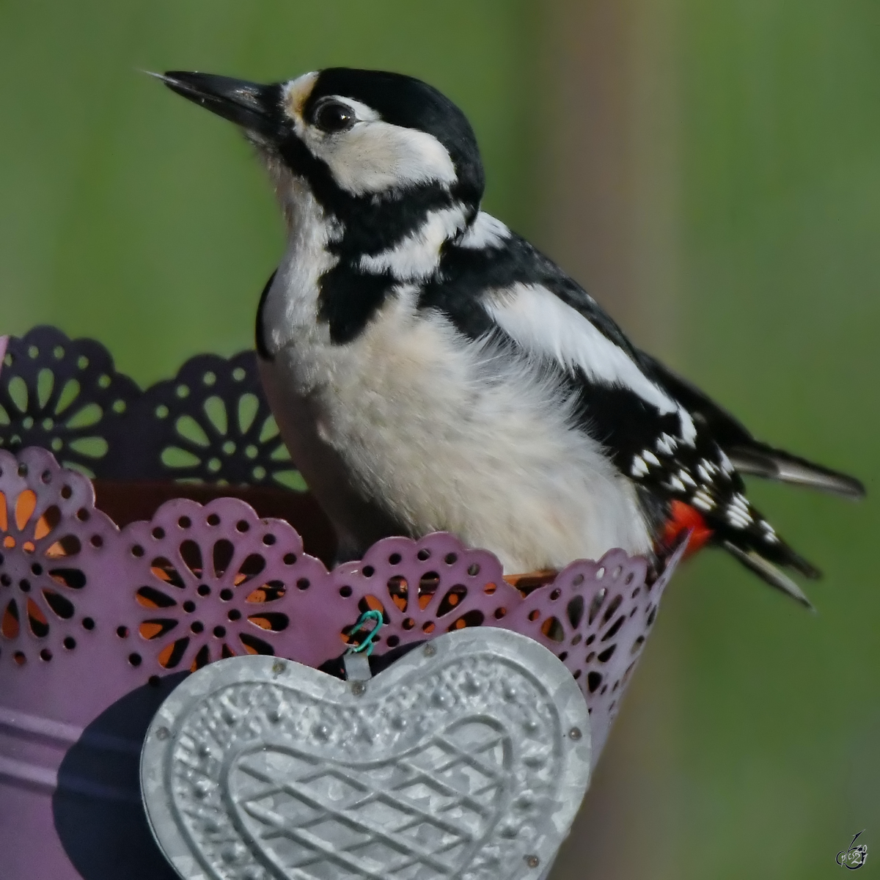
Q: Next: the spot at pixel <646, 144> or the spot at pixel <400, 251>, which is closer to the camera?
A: I'd say the spot at pixel <400, 251>.
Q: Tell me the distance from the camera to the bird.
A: Estimated at 42.5 cm.
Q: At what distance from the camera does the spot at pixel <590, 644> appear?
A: Maybe 38.9 cm.
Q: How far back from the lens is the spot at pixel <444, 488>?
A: 42.2 cm or so.
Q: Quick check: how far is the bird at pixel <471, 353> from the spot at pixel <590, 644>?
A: Somewhere around 6.9 cm.
